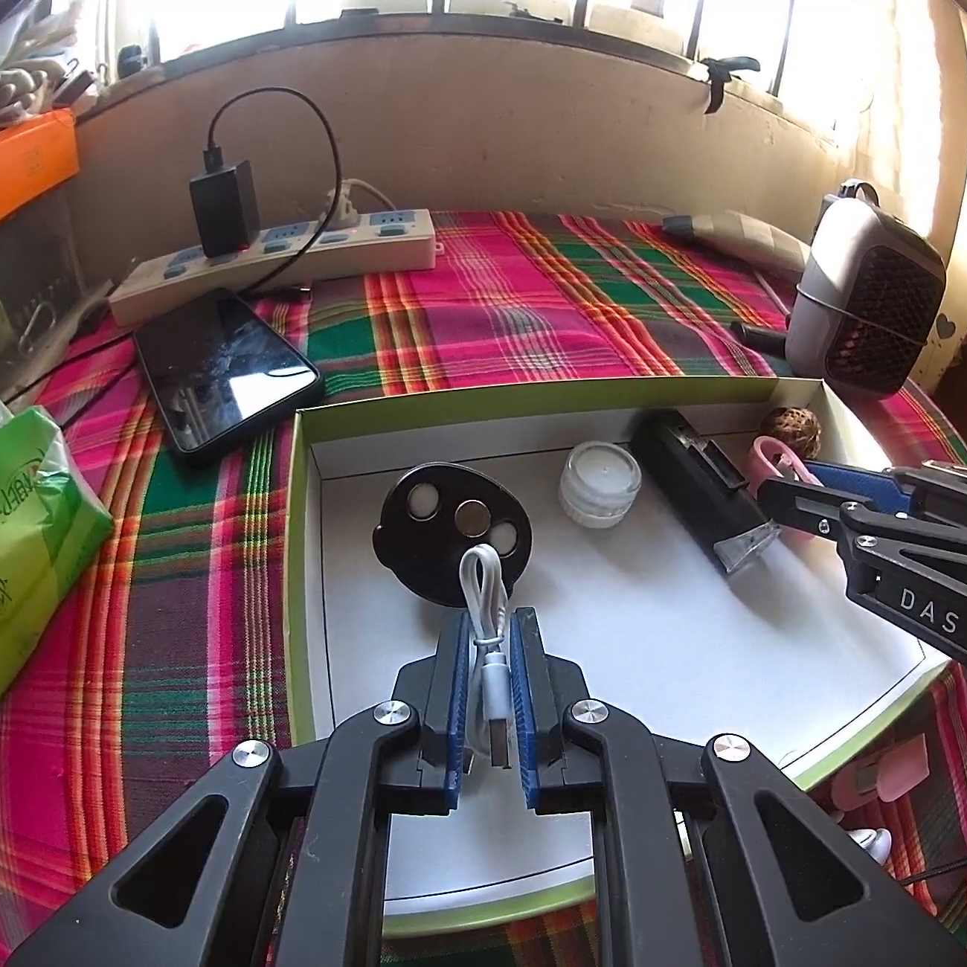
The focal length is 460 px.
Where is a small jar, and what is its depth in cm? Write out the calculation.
Pixel: (601, 474)
Endpoints: (585, 527), (612, 444)
Size in the image = √((612 - 585)² + (527 - 444)²) = 87 px
Physical size ≈ 3.1 cm
Depth = focal length · physical size / size in the image = 460 · 3.1 / 87 = 16.4 cm
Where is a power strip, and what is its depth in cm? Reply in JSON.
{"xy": [386, 239], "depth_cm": 26.5}
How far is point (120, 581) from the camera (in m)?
0.133
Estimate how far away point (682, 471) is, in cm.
15.7
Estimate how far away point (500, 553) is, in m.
0.137
